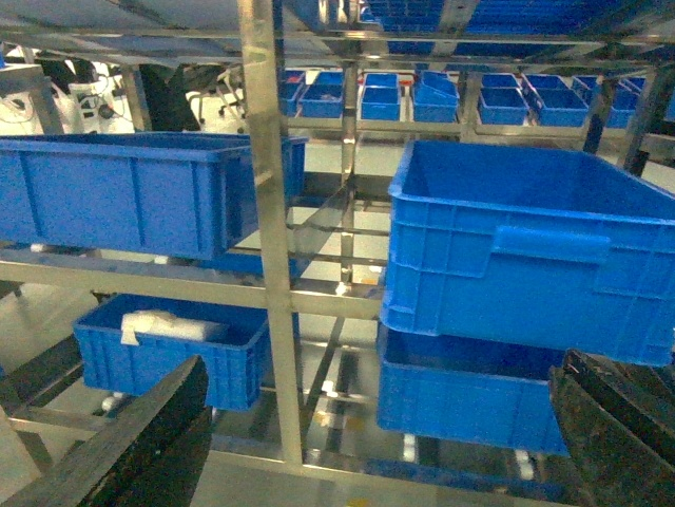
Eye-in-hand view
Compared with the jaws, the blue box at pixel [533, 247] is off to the right.
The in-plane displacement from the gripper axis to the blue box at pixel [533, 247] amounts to 17.1 cm to the right and 12.4 cm down.
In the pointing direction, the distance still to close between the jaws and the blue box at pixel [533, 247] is 28.3 cm.
